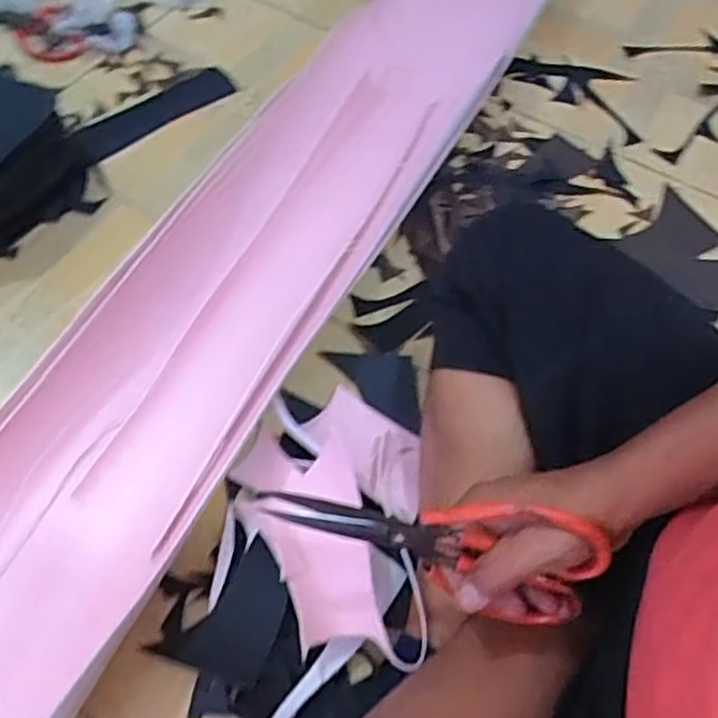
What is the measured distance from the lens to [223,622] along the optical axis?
1.750 ft

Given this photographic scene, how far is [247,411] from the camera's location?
590mm

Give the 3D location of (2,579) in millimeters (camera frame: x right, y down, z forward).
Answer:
(-289, 177, 547)

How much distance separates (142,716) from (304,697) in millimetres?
121

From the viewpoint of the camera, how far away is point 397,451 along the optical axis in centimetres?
62.0

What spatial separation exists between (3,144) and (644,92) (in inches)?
30.15

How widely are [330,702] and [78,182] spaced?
56.5 centimetres

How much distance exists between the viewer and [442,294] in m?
0.569

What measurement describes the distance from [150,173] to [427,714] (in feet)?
2.058

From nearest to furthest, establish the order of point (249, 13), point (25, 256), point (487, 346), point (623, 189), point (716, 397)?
point (716, 397) → point (487, 346) → point (25, 256) → point (623, 189) → point (249, 13)

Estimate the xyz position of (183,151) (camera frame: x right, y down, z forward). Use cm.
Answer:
(-21.4, -25.3, 80.6)

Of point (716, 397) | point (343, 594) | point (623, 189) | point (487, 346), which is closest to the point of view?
point (716, 397)

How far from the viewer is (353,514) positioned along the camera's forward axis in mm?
451

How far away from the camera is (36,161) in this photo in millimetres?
656

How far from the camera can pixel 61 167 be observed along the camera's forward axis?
68.5cm

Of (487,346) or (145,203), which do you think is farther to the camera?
(145,203)

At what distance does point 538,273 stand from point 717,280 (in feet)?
0.946

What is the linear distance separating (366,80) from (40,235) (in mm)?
429

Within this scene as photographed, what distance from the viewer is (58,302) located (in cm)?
67.0

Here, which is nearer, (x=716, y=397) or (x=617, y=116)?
(x=716, y=397)

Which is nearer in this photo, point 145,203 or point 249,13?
point 145,203

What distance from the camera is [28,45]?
885 millimetres

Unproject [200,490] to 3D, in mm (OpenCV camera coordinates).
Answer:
(-132, 107, 565)
